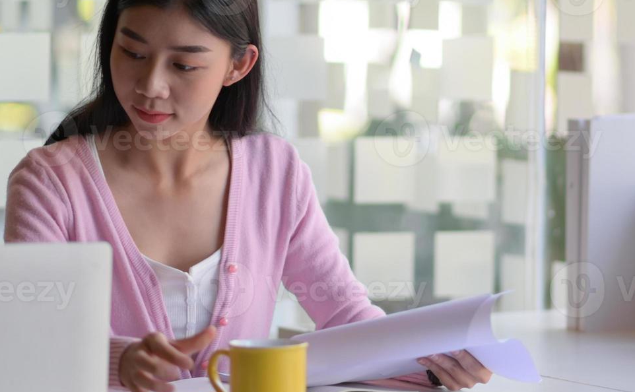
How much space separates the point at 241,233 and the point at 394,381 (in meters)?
0.38

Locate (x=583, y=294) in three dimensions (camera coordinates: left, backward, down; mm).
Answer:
(-449, -2094, 166)

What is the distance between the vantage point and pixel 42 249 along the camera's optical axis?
1099 millimetres

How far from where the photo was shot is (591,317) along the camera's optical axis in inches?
82.9

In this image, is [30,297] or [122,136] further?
[122,136]

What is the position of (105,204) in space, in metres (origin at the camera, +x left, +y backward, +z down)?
(0.29, -1.66, 0.01)

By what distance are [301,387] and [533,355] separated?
2.39 ft

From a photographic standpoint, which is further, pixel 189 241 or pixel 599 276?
pixel 599 276

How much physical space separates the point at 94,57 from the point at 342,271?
64 cm

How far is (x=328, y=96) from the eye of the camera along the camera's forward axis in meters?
3.10

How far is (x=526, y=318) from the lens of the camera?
226cm

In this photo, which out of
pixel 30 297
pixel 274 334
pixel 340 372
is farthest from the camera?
pixel 274 334

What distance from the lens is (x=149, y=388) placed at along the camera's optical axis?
1241 mm

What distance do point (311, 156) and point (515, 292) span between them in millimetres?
736

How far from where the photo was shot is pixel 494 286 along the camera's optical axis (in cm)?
336

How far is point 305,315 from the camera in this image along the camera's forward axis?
314cm

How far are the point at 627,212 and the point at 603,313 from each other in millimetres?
183

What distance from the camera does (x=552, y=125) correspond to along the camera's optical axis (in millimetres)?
3369

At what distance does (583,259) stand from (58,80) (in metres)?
1.34

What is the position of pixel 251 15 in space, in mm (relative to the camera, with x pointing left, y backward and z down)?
(95, -1751, -257)

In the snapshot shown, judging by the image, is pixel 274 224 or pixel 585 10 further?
pixel 585 10

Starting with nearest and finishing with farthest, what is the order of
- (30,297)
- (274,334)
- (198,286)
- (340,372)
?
(30,297)
(340,372)
(198,286)
(274,334)

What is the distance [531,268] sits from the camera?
3.42 metres
